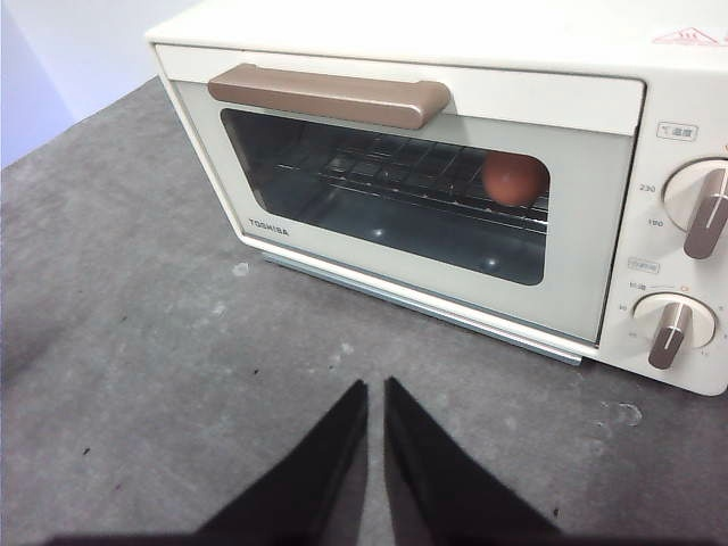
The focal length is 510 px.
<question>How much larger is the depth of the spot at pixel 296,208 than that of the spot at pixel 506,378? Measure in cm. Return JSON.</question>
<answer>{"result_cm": 11.1}</answer>
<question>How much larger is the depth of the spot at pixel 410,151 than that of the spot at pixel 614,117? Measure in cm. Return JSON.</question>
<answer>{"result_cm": 23.8}</answer>
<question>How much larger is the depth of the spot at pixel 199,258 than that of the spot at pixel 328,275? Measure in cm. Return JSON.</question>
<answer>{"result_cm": 7.3}</answer>
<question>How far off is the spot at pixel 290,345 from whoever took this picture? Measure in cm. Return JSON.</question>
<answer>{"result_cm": 38.7}</answer>
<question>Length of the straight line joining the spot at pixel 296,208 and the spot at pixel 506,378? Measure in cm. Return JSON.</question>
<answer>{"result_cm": 22.7}</answer>
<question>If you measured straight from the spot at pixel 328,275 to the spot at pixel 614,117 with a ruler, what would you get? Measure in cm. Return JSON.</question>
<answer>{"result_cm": 25.3}</answer>
